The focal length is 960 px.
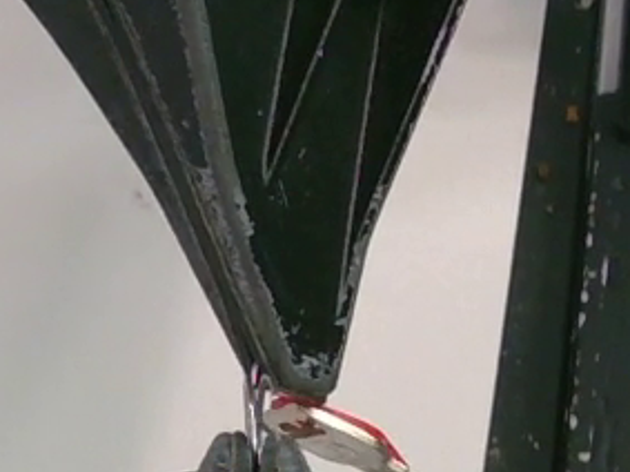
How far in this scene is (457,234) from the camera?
1.655ft

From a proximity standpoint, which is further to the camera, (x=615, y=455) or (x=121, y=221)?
(x=121, y=221)

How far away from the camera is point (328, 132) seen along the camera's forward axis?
16.4 centimetres

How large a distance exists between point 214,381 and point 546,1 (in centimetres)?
31.1

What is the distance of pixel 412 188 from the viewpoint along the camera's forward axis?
1.729ft

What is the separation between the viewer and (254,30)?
15.4 cm

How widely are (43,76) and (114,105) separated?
0.498 metres

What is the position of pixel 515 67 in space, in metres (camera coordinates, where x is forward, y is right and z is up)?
(0.569, 0.114, 0.095)

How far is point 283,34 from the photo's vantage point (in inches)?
6.23

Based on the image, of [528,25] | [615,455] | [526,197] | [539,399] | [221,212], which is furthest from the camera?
[528,25]

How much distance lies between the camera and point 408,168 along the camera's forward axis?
0.535m

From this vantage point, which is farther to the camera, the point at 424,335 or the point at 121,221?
the point at 121,221

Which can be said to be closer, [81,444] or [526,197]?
[81,444]

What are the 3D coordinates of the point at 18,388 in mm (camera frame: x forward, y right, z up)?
(485, -154, -79)

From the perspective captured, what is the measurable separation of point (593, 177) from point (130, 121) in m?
0.396

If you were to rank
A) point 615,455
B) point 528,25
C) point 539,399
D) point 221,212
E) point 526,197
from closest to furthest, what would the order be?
point 221,212
point 615,455
point 539,399
point 526,197
point 528,25

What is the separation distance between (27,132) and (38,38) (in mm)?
85

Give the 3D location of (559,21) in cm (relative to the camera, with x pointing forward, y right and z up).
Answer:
(58.8, 14.3, 12.5)

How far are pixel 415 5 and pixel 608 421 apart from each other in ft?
1.001

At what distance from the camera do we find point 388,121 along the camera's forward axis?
171 millimetres

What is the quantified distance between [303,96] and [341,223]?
2.2 centimetres

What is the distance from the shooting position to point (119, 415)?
0.467m

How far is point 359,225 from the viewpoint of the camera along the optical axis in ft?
0.549
